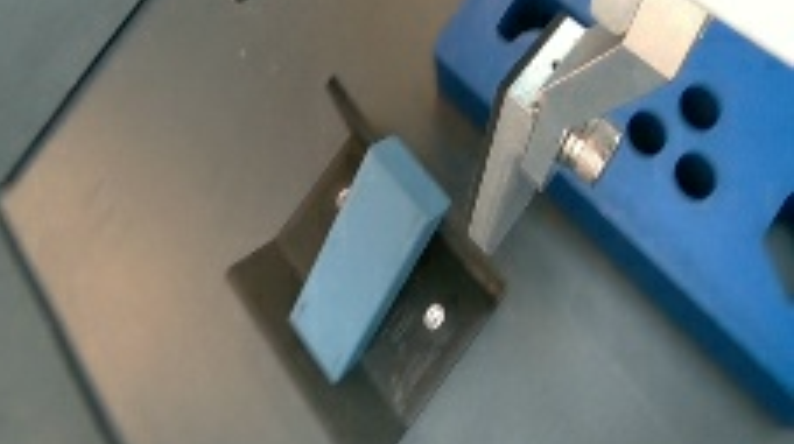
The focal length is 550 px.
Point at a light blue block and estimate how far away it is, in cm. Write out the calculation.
Location: (390, 211)
Edges: (326, 237), (402, 282)
Span in the image = √((402 − 326)² + (282 − 237)²) = 88 px
Physical span ≈ 4.5 cm
Depth = focal length × physical span / span in the image = 550 × 4.5 / 88 = 28.1 cm
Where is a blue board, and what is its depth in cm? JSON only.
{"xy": [729, 260], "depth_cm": 25.2}
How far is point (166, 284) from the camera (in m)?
0.37
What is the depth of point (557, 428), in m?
0.30
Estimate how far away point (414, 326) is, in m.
0.32
